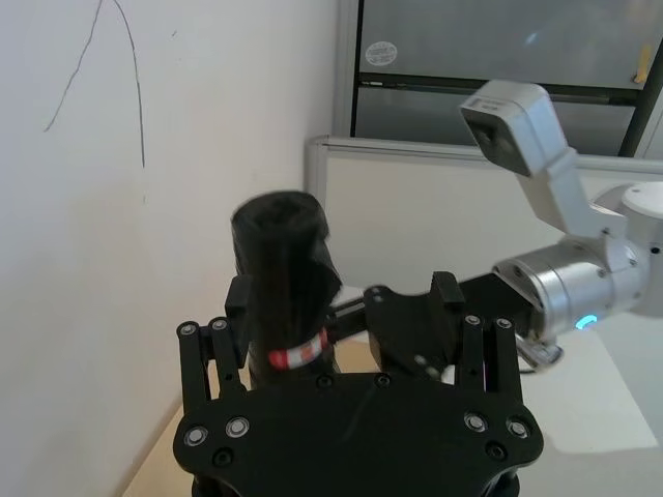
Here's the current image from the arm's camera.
Work out whether the point at x=646, y=237 or the point at x=177, y=412 is the more distant one.
Answer: the point at x=177, y=412
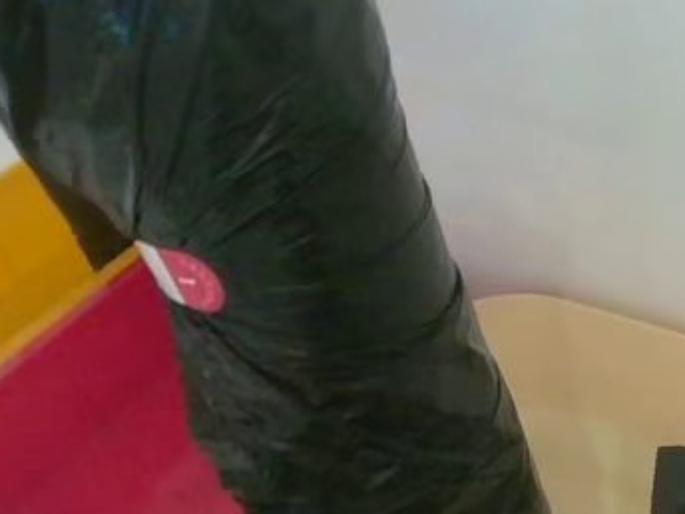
Work out whether the point at x=78, y=66 or the point at x=668, y=483 is the more distant one.
Answer: the point at x=668, y=483
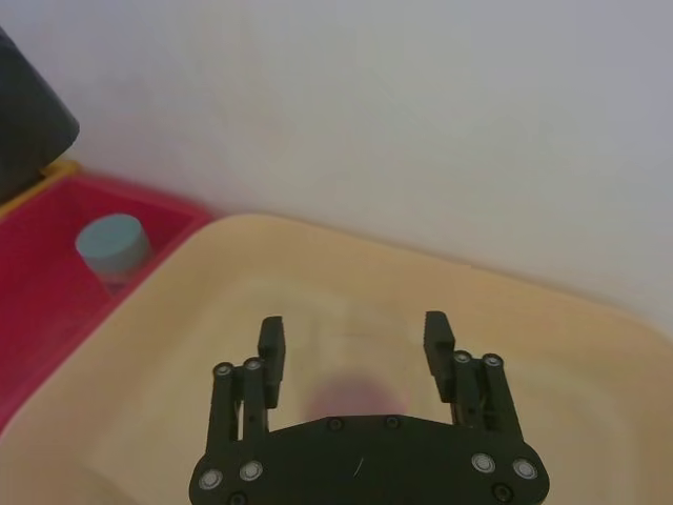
Work out whether the point at x=82, y=128 or the point at x=580, y=391 is the more distant one.
Answer: the point at x=82, y=128
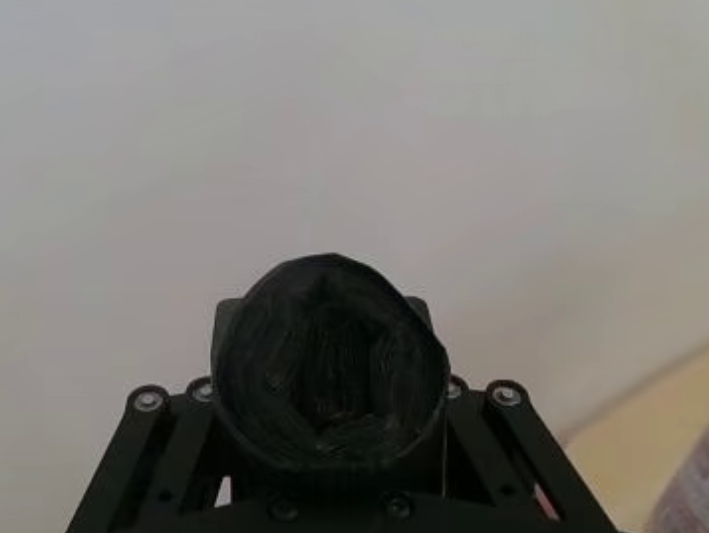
Work out whether the point at x=259, y=205 or the point at x=271, y=514 is the more distant one.
Answer: the point at x=259, y=205
